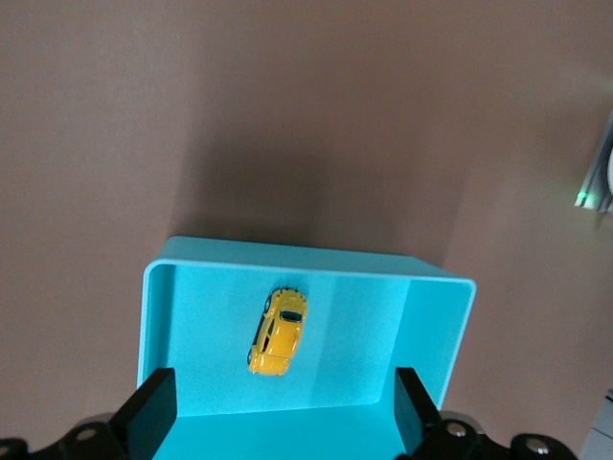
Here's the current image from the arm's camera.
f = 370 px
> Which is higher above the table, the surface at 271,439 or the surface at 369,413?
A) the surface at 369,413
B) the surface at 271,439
B) the surface at 271,439
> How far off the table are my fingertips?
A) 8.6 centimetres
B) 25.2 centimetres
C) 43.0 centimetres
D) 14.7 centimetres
B) 25.2 centimetres
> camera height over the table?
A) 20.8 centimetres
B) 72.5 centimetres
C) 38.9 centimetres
C) 38.9 centimetres
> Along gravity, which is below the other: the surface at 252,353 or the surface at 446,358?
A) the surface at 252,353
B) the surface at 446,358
A) the surface at 252,353
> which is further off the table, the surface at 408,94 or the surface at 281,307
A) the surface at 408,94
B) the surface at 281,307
B) the surface at 281,307
